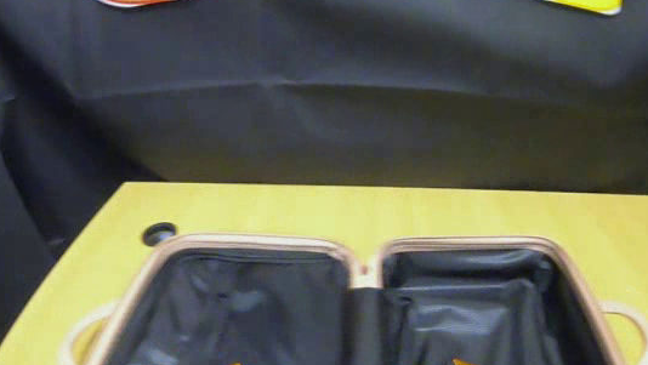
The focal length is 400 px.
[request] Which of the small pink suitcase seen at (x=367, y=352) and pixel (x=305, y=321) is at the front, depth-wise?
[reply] That would be the small pink suitcase seen at (x=367, y=352).
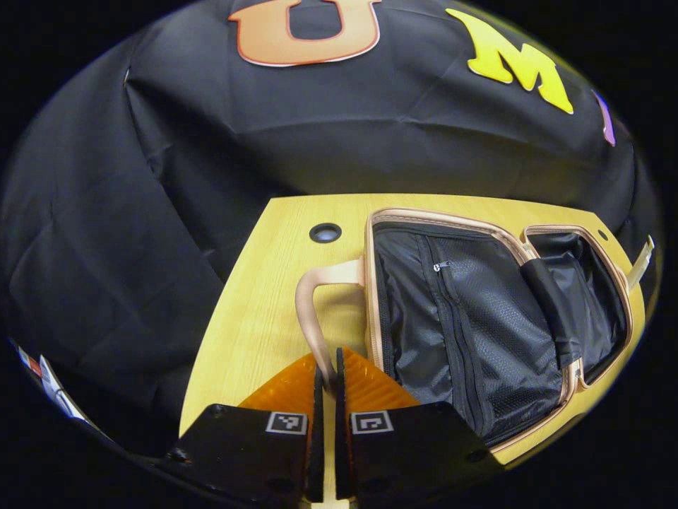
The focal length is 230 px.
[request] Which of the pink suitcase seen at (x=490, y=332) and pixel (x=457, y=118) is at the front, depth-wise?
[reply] That would be the pink suitcase seen at (x=490, y=332).
